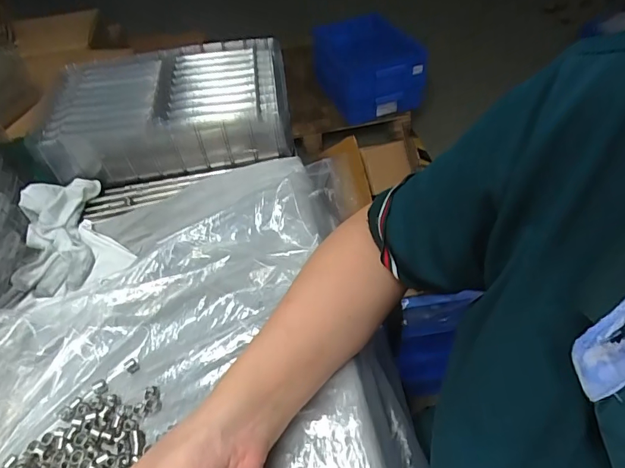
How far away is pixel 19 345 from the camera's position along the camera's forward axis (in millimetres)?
389

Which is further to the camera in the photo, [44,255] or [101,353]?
[44,255]

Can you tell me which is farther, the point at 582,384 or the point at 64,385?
the point at 64,385

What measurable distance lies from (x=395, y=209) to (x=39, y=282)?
353 millimetres

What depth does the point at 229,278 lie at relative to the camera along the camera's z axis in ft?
1.39

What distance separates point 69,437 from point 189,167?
12.12 inches

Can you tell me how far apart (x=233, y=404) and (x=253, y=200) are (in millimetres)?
241

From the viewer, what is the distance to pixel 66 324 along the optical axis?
1.302 feet

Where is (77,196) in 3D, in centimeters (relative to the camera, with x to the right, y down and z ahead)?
(-26.3, -4.1, 50.9)

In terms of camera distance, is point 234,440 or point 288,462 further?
point 288,462

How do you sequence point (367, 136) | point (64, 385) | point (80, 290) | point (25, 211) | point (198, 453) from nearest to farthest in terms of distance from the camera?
point (198, 453), point (64, 385), point (80, 290), point (25, 211), point (367, 136)

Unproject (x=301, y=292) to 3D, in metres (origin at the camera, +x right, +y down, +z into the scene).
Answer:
(-0.008, 0.044, 0.345)

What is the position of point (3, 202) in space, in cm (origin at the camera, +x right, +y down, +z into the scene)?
(-31.2, -3.1, 46.0)

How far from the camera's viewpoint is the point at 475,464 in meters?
0.24

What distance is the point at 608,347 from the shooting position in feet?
0.56

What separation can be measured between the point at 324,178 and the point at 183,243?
0.17 m

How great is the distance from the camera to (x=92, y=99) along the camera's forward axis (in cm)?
55.0

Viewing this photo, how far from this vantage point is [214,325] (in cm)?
40.3

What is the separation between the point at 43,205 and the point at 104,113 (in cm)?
12.9

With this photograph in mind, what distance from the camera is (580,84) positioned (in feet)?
0.67

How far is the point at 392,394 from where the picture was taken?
37.3 centimetres

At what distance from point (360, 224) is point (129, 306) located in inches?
8.51

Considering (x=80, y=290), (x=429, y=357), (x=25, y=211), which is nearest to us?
(x=80, y=290)
